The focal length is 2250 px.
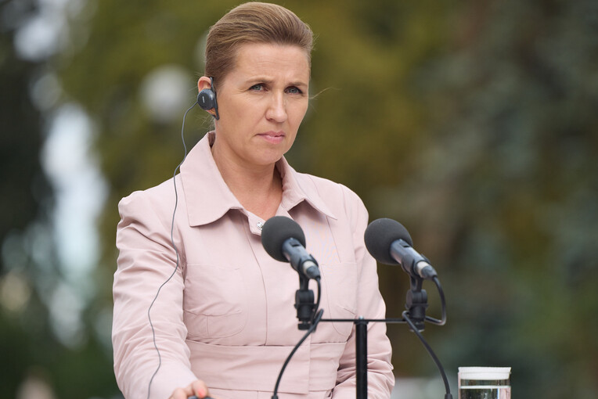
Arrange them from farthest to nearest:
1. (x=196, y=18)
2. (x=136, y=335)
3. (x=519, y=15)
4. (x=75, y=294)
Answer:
(x=75, y=294), (x=196, y=18), (x=519, y=15), (x=136, y=335)

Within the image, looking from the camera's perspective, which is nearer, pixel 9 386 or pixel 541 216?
pixel 541 216

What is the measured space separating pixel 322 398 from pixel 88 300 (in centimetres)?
3382

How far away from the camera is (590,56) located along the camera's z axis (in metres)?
18.7

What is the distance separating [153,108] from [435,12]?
412 centimetres

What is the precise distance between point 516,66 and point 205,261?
14407 mm

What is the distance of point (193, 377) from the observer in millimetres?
5434

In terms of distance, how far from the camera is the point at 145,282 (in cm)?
591

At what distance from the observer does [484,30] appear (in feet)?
70.9

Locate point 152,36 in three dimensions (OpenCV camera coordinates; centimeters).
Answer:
(-183, -204, 2812)

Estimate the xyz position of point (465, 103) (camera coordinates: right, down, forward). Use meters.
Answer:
(1.61, -0.93, 21.74)

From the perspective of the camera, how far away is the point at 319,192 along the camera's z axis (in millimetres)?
7008

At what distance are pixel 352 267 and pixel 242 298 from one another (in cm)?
59

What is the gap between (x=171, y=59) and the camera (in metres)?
27.3

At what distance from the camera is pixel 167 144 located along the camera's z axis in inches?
1066

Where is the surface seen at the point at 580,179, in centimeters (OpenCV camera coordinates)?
(239, -17, 1915)

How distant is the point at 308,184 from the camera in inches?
273

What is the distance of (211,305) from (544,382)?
614 inches

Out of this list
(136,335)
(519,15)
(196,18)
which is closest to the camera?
(136,335)

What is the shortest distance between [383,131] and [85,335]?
46.8ft

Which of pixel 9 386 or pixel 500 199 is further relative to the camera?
pixel 9 386

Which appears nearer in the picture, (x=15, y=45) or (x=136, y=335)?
(x=136, y=335)

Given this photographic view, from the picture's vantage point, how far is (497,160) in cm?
2082
